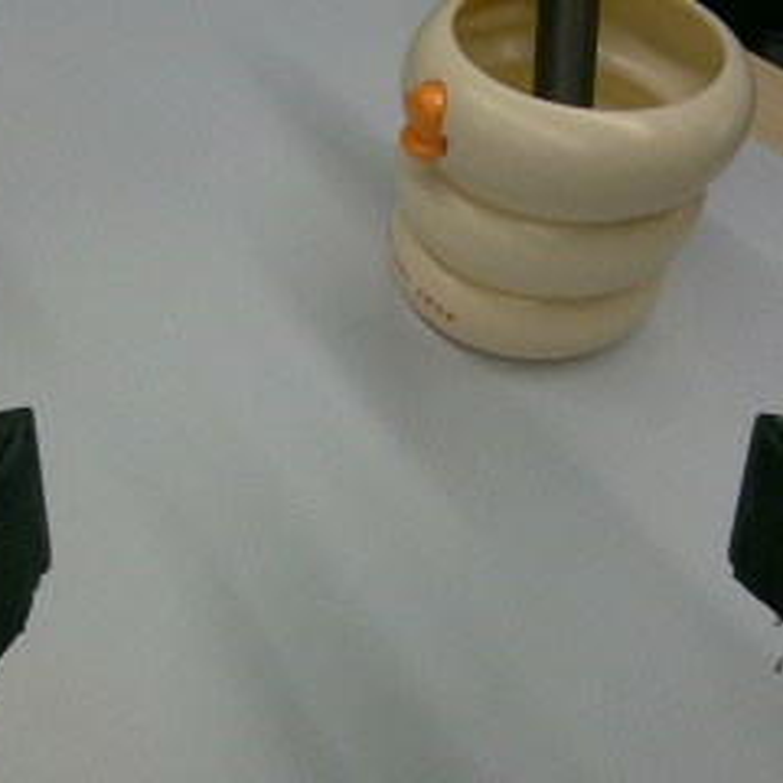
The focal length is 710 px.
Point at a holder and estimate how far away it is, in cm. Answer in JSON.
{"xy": [569, 181], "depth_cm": 18.8}
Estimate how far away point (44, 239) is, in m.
0.299
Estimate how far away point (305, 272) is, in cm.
28.6
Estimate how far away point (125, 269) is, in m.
0.288
